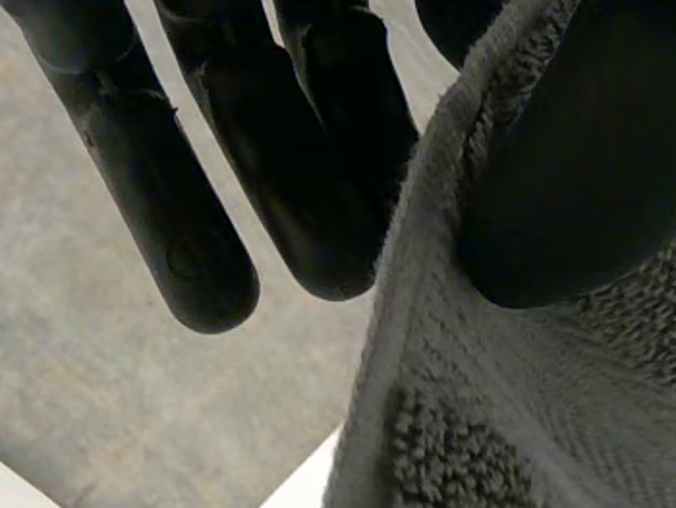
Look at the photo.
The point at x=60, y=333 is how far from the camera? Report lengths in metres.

It's 0.728 m away.

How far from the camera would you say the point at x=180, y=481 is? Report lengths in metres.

Approximately 0.759 m.

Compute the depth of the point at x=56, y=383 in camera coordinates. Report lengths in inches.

About 28.8 in.

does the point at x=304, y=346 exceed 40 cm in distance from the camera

Yes.

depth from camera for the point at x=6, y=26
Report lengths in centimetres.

It's about 69.7 cm away.

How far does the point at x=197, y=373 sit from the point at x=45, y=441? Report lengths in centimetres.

~15.2 cm

